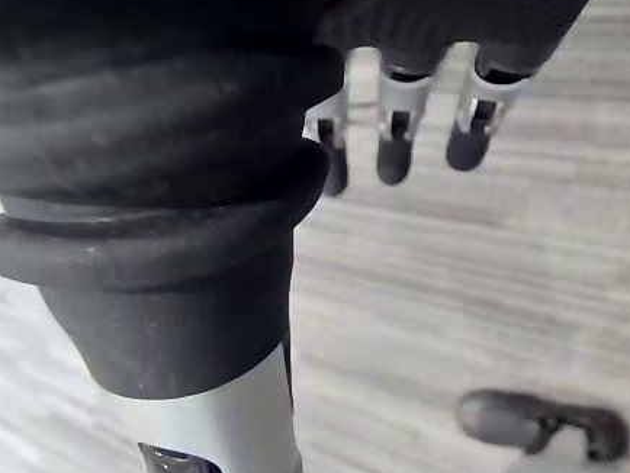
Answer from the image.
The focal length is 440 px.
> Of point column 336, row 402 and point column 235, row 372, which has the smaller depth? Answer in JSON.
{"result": "point column 235, row 372"}
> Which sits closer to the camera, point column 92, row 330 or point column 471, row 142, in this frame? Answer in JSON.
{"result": "point column 92, row 330"}
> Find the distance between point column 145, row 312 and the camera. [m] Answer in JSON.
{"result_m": 0.06}
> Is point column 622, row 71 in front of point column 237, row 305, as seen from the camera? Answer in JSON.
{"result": false}
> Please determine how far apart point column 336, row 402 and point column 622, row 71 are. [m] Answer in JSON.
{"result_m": 0.61}
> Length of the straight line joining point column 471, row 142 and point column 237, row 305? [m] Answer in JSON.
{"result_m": 0.16}
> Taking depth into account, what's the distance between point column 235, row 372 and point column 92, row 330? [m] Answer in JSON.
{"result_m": 0.02}
